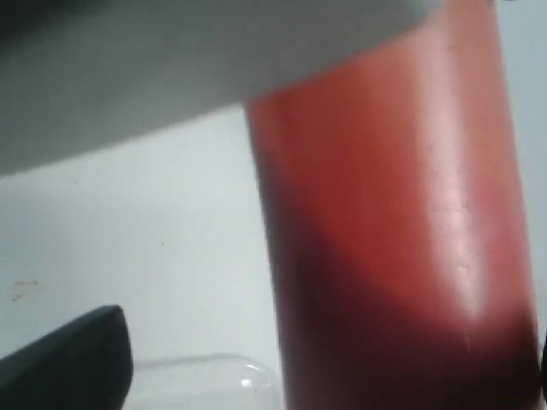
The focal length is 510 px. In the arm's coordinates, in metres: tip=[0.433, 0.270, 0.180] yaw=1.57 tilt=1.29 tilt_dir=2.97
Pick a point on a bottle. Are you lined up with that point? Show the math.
Bottle: at (396, 257)
Going straight down, the gripper lands at: (334, 368)
Offset right in the picture ≈ -0.011 m (measured parallel to the ground, though from here the point appears right of the landing spot)
Offset up in the picture ≈ -0.004 m
Picture right, in the arm's axes = (cos(yaw), sin(yaw)) = (cos(1.57), sin(1.57)) = (0.001, 1.000)
Picture up, in the arm's axes = (-sin(yaw), cos(yaw)) = (-1.000, 0.001)
Move = offset right × picture right + offset up × picture up = -0.011 × (0.001, 1.000) + (-0.004) × (-1.000, 0.001) = (0.004, -0.011) m
Target = tip + move = (0.433, 0.270) + (0.004, -0.011) = (0.437, 0.259) m
Distance to move = √(0.004² + (-0.011)²) = 0.012 m
Lined up (within 0.02 m)? 0.012 < 0.02, so yes
